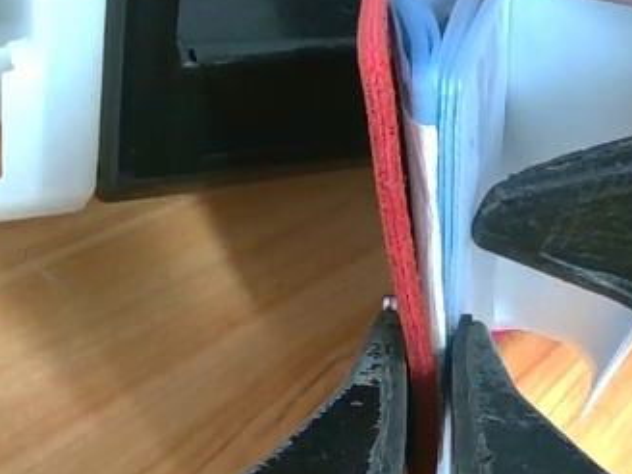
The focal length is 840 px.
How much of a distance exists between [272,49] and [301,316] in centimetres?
6.2

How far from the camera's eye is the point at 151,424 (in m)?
0.171

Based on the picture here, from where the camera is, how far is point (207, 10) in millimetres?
202

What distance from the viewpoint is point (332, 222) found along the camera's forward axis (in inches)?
8.01

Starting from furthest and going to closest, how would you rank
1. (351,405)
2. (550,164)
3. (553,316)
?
1. (553,316)
2. (550,164)
3. (351,405)

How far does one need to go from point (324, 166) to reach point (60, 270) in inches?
2.44

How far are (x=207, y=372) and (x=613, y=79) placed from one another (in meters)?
0.101

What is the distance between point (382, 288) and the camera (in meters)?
0.204

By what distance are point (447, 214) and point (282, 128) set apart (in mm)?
67

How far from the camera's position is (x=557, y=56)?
0.144 meters

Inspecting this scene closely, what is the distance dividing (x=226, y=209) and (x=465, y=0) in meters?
0.081

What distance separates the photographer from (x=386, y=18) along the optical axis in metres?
0.118

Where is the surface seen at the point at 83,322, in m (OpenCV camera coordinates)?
(-0.044, 0.017, 0.171)

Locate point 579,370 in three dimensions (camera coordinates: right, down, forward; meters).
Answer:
(0.073, 0.037, 0.224)

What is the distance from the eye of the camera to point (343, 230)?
0.670 ft

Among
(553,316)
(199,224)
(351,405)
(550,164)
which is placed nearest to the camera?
(351,405)

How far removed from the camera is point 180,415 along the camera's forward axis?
0.570 feet

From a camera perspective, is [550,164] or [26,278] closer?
[550,164]

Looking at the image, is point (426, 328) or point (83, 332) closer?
point (426, 328)

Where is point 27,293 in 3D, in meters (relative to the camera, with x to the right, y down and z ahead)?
(-0.054, 0.011, 0.169)

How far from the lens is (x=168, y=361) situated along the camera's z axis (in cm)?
17.6

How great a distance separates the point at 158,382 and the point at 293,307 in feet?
0.114

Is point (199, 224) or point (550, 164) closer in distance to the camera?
point (550, 164)
